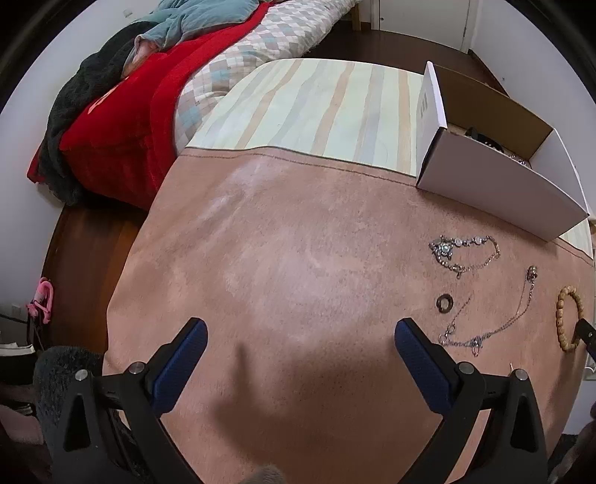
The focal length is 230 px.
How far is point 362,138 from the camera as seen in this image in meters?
0.193

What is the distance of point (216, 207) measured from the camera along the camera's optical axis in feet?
0.619

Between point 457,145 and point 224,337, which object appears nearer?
point 457,145

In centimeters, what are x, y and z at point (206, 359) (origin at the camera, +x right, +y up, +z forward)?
(-7.0, -8.0, 14.7)

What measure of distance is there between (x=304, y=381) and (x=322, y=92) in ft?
0.968

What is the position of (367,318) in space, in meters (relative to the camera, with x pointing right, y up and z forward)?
(0.045, -0.044, 0.144)

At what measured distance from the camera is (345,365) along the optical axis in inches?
5.34

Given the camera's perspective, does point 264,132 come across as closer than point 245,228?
No

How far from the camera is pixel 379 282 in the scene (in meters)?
0.150

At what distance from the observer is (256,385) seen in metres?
0.137

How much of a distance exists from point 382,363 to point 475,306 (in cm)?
8.4

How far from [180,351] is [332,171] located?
0.171m

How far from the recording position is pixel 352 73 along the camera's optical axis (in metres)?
0.238

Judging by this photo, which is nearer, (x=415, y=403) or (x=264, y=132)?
(x=415, y=403)

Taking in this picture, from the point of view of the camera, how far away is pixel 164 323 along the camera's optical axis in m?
0.160

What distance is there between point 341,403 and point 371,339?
0.049 m

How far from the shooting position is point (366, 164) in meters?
0.183
